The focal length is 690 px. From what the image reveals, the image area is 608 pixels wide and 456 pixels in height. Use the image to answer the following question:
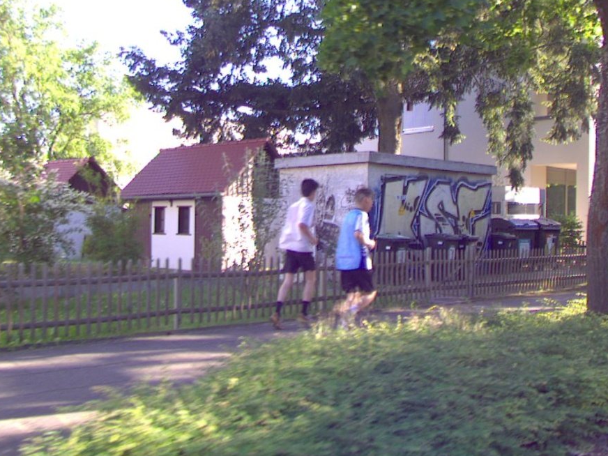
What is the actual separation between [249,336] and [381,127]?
46.0 ft

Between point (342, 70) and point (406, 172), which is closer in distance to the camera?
point (342, 70)

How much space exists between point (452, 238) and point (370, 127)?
9925 mm

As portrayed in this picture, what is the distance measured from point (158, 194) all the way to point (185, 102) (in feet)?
12.0

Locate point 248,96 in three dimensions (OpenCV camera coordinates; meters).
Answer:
(-1.76, -3.99, 21.74)

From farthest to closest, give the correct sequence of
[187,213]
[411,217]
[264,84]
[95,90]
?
[95,90], [264,84], [187,213], [411,217]

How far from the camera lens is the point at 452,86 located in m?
23.5

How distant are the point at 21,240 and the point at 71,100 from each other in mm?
26801

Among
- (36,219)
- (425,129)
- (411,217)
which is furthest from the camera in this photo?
(425,129)

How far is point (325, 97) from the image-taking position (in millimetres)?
20644

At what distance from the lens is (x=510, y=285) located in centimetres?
1337

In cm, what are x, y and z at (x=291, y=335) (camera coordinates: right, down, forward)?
(-15, 122, 823)

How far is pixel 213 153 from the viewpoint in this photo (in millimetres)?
19616

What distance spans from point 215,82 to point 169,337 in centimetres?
1456

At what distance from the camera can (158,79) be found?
64.3ft

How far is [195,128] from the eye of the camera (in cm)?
2031

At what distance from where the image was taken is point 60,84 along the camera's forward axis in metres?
40.5

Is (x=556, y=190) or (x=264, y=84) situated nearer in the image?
(x=264, y=84)

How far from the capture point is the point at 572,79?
20286 millimetres

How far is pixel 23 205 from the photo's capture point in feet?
32.5

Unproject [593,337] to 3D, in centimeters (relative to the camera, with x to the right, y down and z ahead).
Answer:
(260, 95, 638)

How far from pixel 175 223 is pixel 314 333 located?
11.4 m

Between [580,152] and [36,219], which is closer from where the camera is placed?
[36,219]
